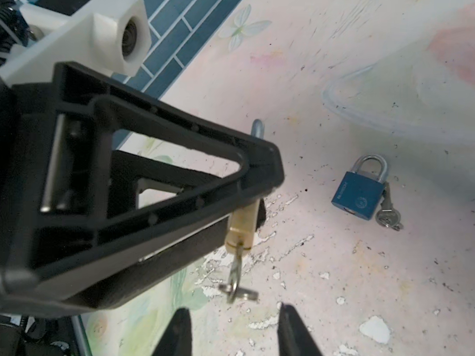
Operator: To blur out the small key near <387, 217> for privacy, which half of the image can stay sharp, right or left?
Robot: Left
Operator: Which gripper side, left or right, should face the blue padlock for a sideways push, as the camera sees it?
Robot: Right
